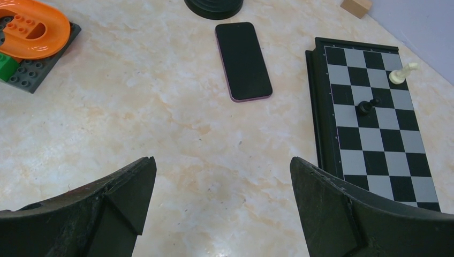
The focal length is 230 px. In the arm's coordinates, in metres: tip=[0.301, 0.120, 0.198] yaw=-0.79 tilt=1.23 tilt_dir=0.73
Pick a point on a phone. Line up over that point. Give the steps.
Phone: pixel (243, 61)
Spot straight below the gripper: (201, 191)
Error right in the picture ≈ 0.060 m
Error up in the picture ≈ 0.211 m
Picture right, in the arm's axes = (cos(yaw), sin(yaw)) = (cos(-0.79), sin(-0.79)) = (0.704, -0.710)
Picture up, in the arm's axes = (-sin(yaw), cos(yaw)) = (0.710, 0.704)
Move = error right · picture right + error up · picture up = 0.060 · (0.704, -0.710) + 0.211 · (0.710, 0.704) = (0.192, 0.106) m
Target = tip + move = (0.301, 0.120) + (0.192, 0.106) = (0.493, 0.226) m
Length of the move = √(0.192² + 0.106²) = 0.219 m
Lined up to begin with (within 0.02 m)? 0.219 ≥ 0.02, so no
